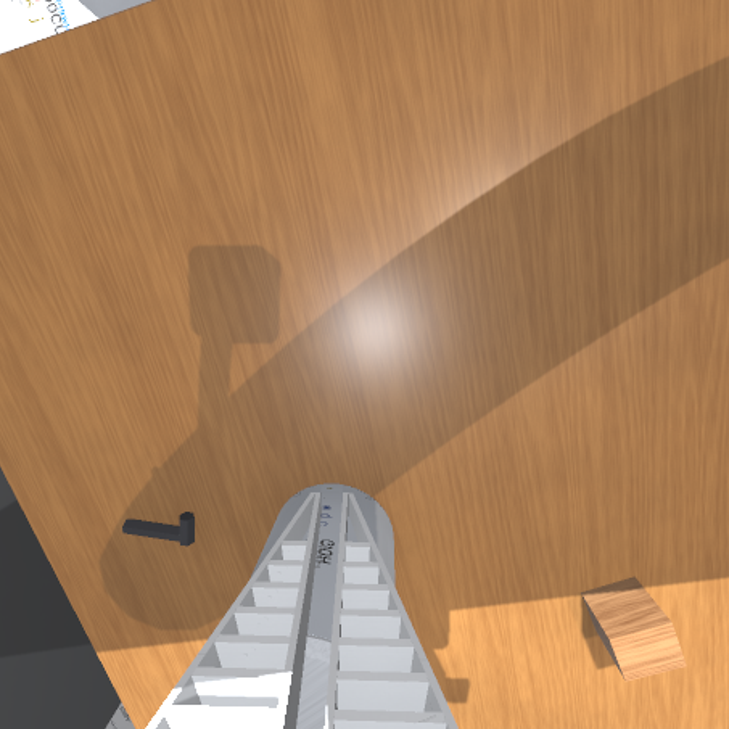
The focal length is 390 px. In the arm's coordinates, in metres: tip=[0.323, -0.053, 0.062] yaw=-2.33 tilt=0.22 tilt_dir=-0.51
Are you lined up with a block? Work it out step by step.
Block: pixel (634, 630)
Where the gripper would land: (353, 412)
Offset right in the image ≈ 0.158 m
Offset up in the image ≈ -0.109 m
Image right, in the arm's axes = (cos(yaw), sin(yaw)) = (cos(-2.33), sin(-2.33)) = (-0.688, -0.725)
Image up, in the arm's axes = (-sin(yaw), cos(yaw)) = (0.725, -0.688)
Move = offset right × image right + offset up × image up = 0.158 × (-0.688, -0.725) + (-0.109) × (0.725, -0.688) = (-0.188, -0.040) m
Goal = tip + move = (0.323, -0.053) + (-0.188, -0.040) = (0.135, -0.093) m
Distance to move = √((-0.188)² + (-0.040)²) = 0.192 m
Lined up (within 0.02 m)? 0.192 ≥ 0.02, so no
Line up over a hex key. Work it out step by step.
Hex key: pixel (164, 530)
Where the gripper would land: (353, 412)
Offset right in the image ≈ -0.119 m
Offset up in the image ≈ -0.081 m
Image right, in the arm's axes = (cos(yaw), sin(yaw)) = (cos(-2.33), sin(-2.33)) = (-0.688, -0.725)
Image up, in the arm's axes = (-sin(yaw), cos(yaw)) = (0.725, -0.688)
Move = offset right × image right + offset up × image up = -0.119 × (-0.688, -0.725) + (-0.081) × (0.725, -0.688) = (0.023, 0.142) m
Goal = tip + move = (0.323, -0.053) + (0.023, 0.142) = (0.346, 0.089) m
Distance to move = √(0.023² + 0.142²) = 0.144 m
Lined up to begin with (within 0.02 m)? 0.144 ≥ 0.02, so no
